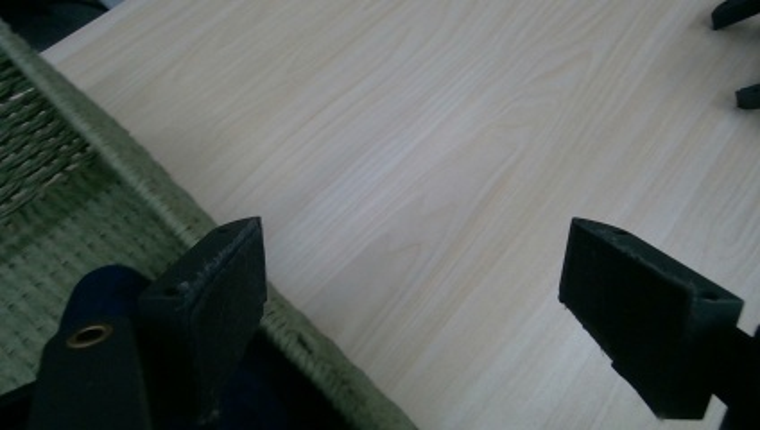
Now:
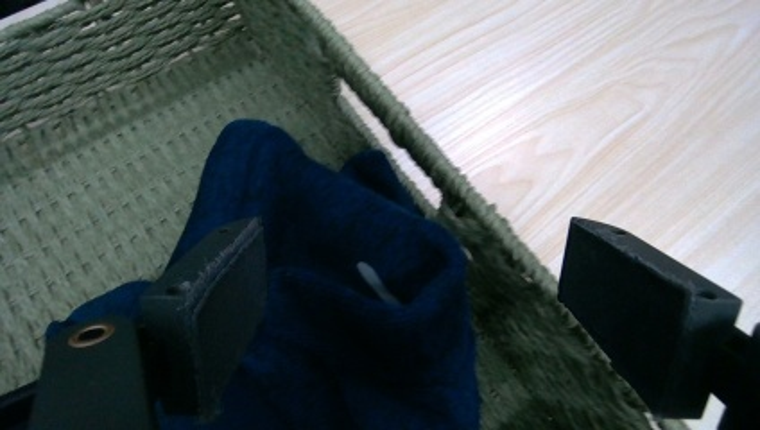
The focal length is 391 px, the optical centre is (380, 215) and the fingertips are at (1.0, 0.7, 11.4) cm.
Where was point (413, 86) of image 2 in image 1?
[295, 167]
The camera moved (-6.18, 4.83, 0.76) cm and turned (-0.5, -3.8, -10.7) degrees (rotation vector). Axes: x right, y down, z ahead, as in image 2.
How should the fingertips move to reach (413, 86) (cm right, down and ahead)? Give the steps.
In image 1: (295, 167)
Lens distortion: small
Corrected for the turn = (295, 167) rotated by (0.5, 3.8, 10.7) degrees = (332, 152)
Shift in x = 332 − 413 = -81 px
Pixels from centre = 332 − 380 = -48 px
Depth = (focal length × move right − pixels from centre × move ahead) / shift = (391 × (-6.18) − (-48) × 0.76) / (-81) = (-2416.38 − (-36.48)) / (-81) = -2379.9 / (-81) = 29.4 cm
Right of the camera = (x − centre x) × depth / focal length = (413 − 380) × 29.4 / 391 = 2.5 cm
Down from the camera = (y − centre y) × depth / focal length = (86 − 215) × 29.4 / 391 = -9.7 cm
From the fingertips = (right, down, depth) − fingertips = (2.5, -9.7, 29.4) − (1.0, 0.7, 11.4) = (1.5, -10.4, 18.0) cm
Would closing now pinch that exact spot? no
